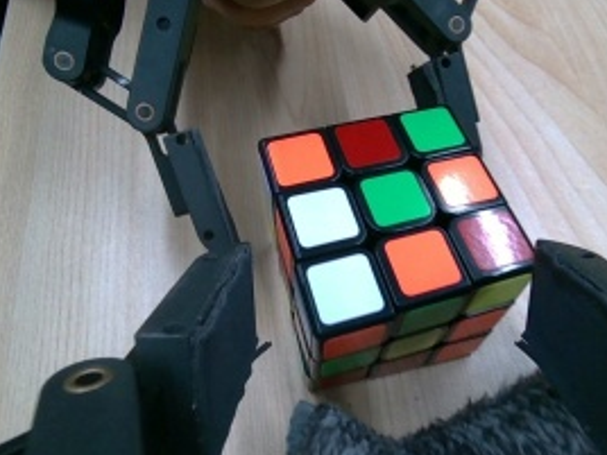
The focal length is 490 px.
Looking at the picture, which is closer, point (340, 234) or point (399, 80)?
point (340, 234)

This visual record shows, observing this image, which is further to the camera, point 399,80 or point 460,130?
point 399,80

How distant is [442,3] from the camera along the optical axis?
0.138 m

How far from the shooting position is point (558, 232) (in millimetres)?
180

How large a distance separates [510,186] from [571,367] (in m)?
0.128

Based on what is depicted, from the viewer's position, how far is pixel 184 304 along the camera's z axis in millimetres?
74

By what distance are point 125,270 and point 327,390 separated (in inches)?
3.16

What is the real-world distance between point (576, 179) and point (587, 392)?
14.5 cm

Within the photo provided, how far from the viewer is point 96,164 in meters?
0.198

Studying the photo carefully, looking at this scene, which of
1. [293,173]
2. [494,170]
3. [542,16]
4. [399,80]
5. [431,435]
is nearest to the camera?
[431,435]

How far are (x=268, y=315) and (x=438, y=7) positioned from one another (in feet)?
0.354

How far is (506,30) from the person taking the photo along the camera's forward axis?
242 mm

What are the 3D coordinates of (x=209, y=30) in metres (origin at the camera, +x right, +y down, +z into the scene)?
(-0.044, -0.094, 0.241)

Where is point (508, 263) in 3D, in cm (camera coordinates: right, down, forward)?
(4.7, 0.8, 10.8)

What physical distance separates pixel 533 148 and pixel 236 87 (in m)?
0.131

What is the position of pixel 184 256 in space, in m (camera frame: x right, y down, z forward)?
(-0.041, 0.010, 0.177)

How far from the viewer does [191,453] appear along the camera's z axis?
0.068m

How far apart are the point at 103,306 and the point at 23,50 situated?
0.135m

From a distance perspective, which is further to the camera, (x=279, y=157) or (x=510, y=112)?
(x=510, y=112)

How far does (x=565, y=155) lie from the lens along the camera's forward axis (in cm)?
20.0

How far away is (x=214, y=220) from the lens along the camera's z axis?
0.140 meters

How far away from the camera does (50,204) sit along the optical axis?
0.619ft

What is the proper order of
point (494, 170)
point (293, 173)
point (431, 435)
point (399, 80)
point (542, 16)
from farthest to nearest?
point (542, 16) > point (399, 80) > point (494, 170) > point (293, 173) > point (431, 435)
